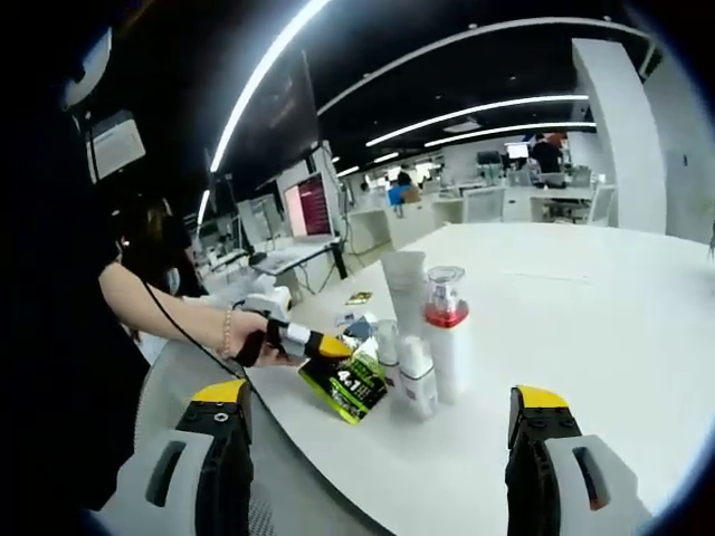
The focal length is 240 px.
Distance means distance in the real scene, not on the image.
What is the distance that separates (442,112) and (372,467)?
17.792ft

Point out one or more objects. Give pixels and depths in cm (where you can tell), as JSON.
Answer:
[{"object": "red collar", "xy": [447, 316], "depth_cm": 21.5}, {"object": "flat green packet", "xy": [350, 386], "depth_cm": 29.4}, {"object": "tall white tube", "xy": [404, 281], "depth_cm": 24.8}, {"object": "white table", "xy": [582, 312]}]

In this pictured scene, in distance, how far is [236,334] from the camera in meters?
0.295

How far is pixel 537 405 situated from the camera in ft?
0.222

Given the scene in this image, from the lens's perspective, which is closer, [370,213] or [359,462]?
[359,462]

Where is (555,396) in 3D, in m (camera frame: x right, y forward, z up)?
(0.082, 0.070, -0.053)

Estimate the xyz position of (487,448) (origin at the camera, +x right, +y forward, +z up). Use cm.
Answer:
(12.3, 17.6, -18.1)

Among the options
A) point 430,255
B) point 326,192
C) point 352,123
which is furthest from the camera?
point 352,123

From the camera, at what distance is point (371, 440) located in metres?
0.229

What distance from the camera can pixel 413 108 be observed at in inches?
147.11

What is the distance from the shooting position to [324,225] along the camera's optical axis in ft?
2.587

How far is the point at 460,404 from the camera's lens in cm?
24.5

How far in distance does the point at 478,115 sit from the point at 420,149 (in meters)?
1.665

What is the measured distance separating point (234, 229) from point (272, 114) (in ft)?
3.326

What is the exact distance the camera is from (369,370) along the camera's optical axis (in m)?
0.313

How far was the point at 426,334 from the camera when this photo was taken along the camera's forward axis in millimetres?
230

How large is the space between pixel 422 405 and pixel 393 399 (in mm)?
70

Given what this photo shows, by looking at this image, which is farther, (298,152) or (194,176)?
(194,176)
